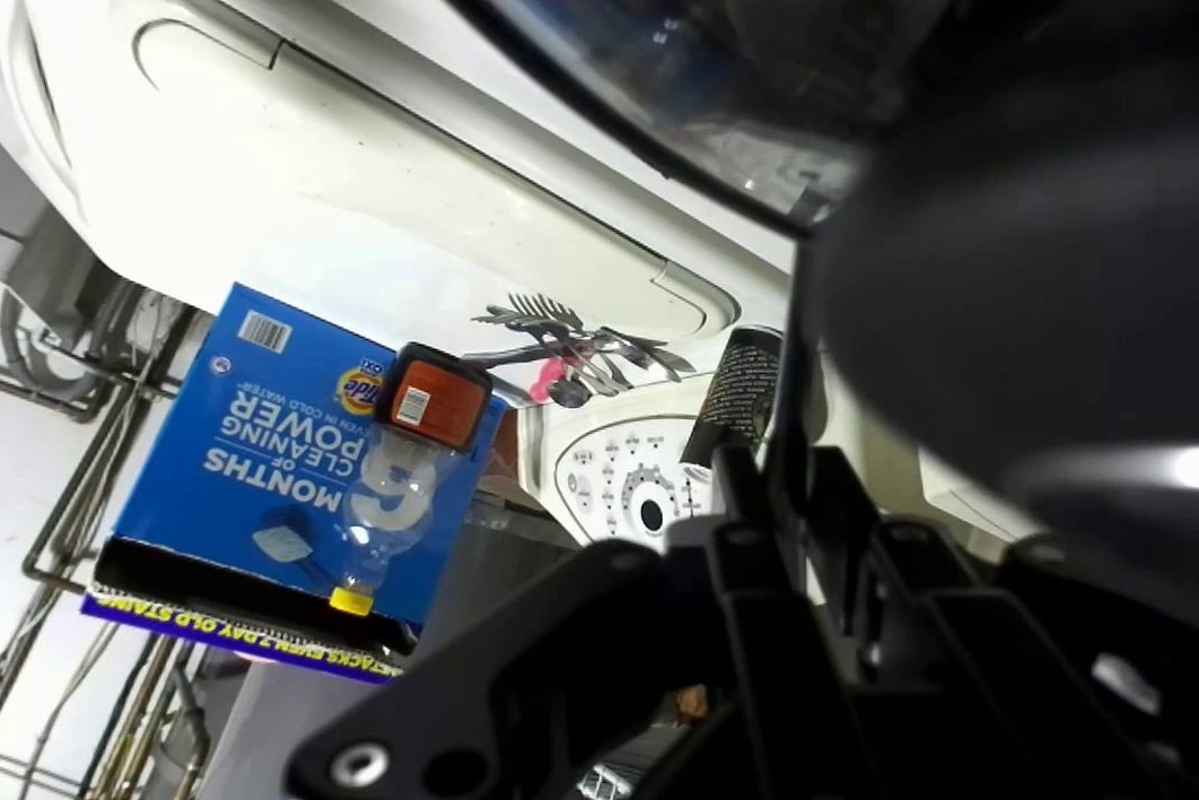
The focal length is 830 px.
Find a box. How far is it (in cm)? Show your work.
Position in the image: (226, 549)
Endpoints: (235, 649), (368, 342)
Apparent span = sqrt((368 - 235)^2 + (649 - 342)^2) = 335 px
Actual span ≈ 30.8 cm
Distance = focal length * actual span / apparent span = 830 * 30.8 / 335 = 76.3 cm
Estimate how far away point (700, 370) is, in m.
0.586
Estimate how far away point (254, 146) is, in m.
0.429
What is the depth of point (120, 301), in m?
2.033
